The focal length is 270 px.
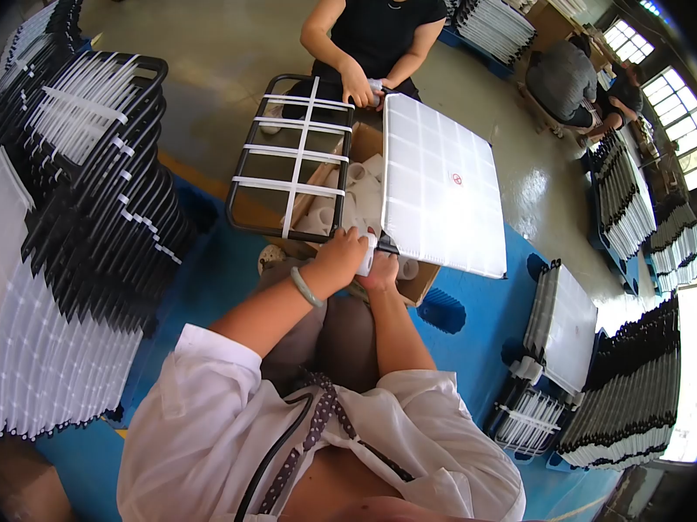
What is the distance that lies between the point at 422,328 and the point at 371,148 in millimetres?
603

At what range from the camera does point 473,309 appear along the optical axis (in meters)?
0.931

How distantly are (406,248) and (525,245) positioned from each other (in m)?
0.835

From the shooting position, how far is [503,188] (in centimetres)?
127.2

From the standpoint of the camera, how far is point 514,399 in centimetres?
83.6

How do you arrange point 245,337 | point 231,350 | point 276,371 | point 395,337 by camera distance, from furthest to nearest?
point 395,337 → point 276,371 → point 245,337 → point 231,350

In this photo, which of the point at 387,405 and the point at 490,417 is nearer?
the point at 387,405

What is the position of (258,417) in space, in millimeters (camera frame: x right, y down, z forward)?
(-105, 188, 269)

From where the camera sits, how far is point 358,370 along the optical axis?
445mm

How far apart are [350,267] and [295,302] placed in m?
0.114

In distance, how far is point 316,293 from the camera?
392 mm

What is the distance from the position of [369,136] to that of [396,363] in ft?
2.062

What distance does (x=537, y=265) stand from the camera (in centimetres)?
104.2

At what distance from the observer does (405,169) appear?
2.119ft

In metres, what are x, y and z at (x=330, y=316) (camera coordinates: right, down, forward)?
(-0.031, 0.101, 0.479)

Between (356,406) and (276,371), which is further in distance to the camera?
(276,371)

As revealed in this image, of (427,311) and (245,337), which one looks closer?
(245,337)

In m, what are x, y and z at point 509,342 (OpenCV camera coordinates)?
(0.664, 0.329, 0.921)

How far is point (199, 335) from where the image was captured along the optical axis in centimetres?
25.7

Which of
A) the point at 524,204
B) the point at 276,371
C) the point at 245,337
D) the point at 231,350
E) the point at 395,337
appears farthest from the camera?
the point at 524,204

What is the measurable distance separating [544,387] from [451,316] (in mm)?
710

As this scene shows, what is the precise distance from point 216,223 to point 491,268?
876mm

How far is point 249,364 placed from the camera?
0.308m
